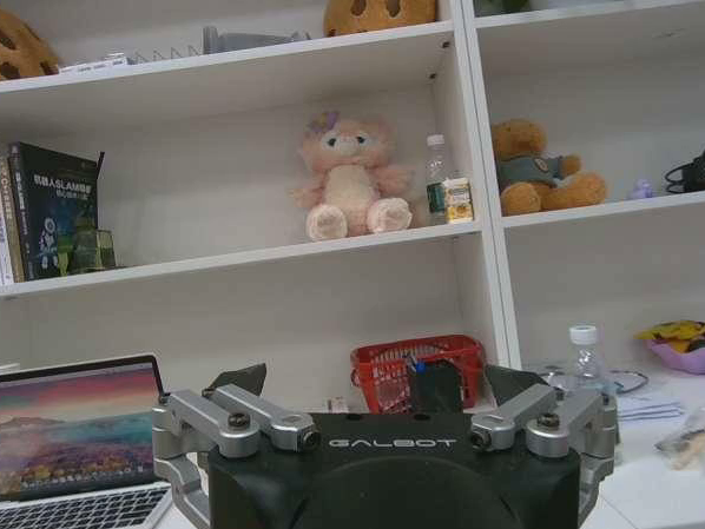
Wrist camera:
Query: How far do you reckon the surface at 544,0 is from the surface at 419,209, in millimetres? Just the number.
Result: 459
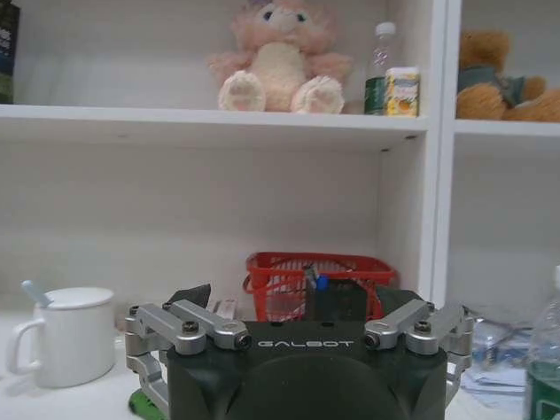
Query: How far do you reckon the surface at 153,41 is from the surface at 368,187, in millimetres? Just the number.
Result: 541
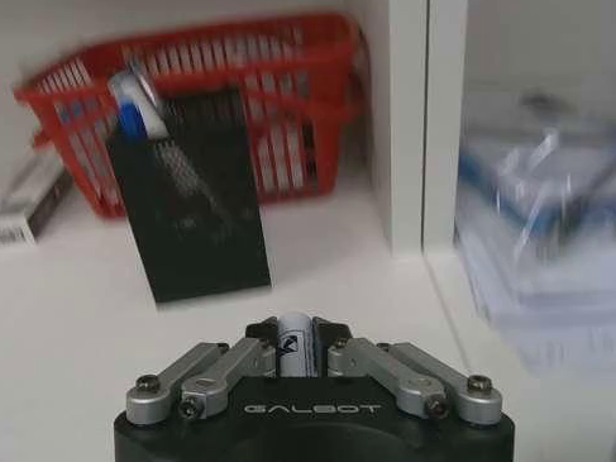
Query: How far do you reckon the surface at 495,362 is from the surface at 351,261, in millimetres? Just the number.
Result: 108
